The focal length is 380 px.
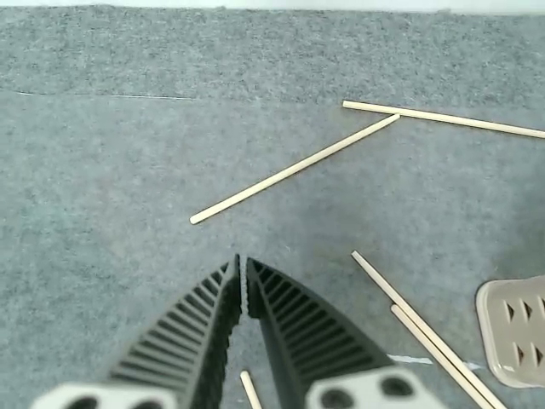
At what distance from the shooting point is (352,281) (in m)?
0.285

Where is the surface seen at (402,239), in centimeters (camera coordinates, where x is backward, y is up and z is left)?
(-29.8, -2.7, -10.2)

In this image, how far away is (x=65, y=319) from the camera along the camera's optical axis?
10.34 inches

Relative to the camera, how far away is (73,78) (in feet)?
1.062

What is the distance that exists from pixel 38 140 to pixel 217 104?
143 millimetres

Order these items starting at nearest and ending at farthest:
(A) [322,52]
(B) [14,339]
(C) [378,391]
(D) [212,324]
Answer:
(C) [378,391] < (D) [212,324] < (B) [14,339] < (A) [322,52]

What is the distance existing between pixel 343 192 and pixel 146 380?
24.7cm

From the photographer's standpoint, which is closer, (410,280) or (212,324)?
(212,324)

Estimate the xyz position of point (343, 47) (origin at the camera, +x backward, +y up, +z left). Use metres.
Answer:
(-0.355, 0.145, -0.067)

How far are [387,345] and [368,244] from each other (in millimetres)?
72

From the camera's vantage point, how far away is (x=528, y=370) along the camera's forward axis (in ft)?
0.783

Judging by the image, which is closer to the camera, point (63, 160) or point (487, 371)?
point (487, 371)

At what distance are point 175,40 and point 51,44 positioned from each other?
0.106m

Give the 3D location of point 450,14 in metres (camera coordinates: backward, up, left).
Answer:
(-0.376, 0.186, -0.176)

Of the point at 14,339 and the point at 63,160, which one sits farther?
the point at 63,160

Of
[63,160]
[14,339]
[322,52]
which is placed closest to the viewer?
[14,339]

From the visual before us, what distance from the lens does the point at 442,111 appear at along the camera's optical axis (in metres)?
0.339

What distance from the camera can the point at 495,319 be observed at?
0.268m

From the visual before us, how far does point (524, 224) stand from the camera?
308mm

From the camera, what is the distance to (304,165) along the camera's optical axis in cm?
31.2

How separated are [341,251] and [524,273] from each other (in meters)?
0.142

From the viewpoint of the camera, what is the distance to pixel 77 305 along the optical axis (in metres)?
0.266

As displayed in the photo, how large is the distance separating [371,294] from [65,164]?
0.830 ft
